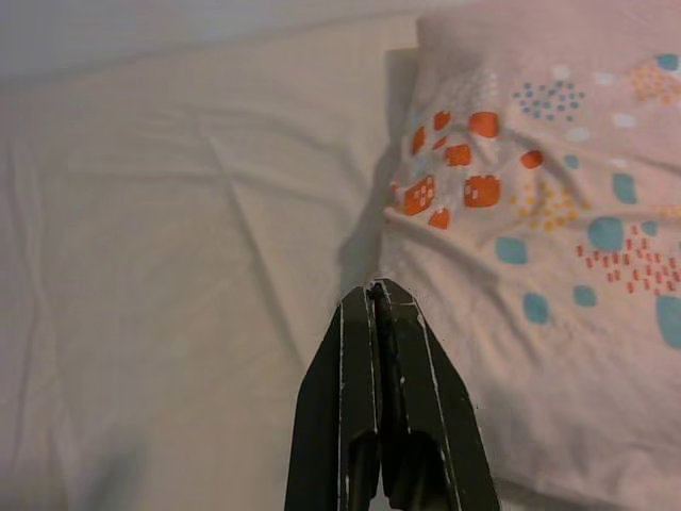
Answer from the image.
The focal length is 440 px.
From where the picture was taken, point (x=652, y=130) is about 0.367 m away.
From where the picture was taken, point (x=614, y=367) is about 0.291 m away.
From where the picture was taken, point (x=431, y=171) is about 0.408 m away.
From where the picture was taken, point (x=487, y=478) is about 0.062 m away.
